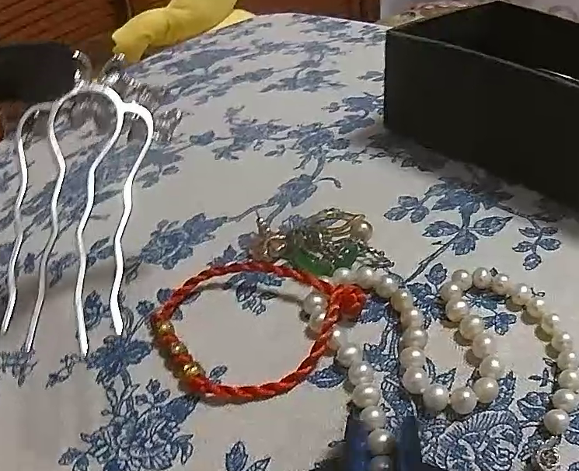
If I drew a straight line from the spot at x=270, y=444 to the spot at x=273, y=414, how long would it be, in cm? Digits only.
1.0

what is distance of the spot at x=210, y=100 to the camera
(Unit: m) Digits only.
0.310

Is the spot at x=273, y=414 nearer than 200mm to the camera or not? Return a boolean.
True

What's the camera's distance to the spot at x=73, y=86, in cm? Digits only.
14.5

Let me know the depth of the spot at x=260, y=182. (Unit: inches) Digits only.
8.8

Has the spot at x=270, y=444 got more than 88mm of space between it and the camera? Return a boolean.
True

